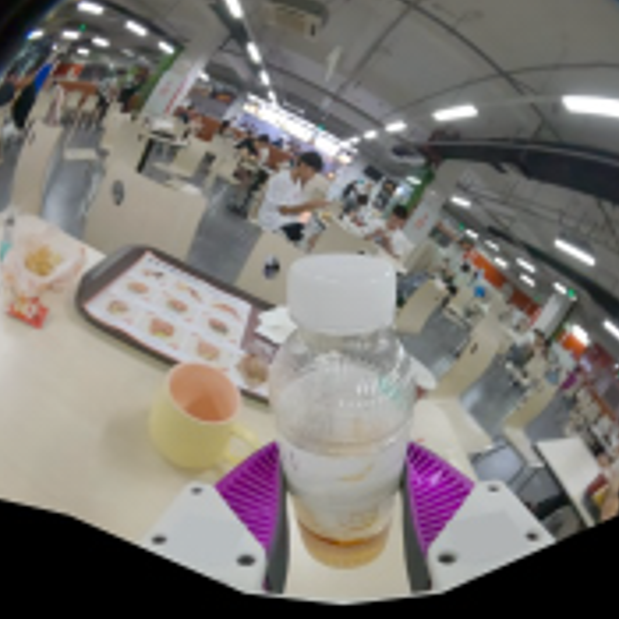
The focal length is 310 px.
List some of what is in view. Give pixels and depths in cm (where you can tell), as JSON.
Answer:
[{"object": "clear plastic bottle", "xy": [341, 408]}, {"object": "small yellow-green cup", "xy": [196, 415]}, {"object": "white table", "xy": [54, 408]}, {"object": "tray", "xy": [168, 298], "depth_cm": 52.8}]

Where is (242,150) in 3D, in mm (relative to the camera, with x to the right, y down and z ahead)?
(-979, -2203, 3820)

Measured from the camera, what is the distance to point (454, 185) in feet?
19.924

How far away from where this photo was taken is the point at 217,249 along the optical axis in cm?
287.3

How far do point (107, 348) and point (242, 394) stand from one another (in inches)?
8.55

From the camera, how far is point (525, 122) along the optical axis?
3.036 meters

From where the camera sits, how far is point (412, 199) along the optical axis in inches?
253.63

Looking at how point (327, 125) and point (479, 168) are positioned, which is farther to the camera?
point (327, 125)

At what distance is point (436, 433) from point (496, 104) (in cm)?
357.5

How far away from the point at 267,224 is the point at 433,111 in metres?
4.541

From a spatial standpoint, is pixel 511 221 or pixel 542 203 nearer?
pixel 542 203

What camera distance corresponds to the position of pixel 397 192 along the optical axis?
7.132m

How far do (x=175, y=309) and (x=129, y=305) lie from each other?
3.49 inches

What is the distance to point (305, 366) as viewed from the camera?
9.6 centimetres

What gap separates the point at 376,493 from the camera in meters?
0.106

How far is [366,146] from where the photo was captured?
24.157 feet

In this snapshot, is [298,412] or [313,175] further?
[313,175]

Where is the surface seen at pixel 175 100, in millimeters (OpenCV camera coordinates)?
(-3120, -4609, 5115)
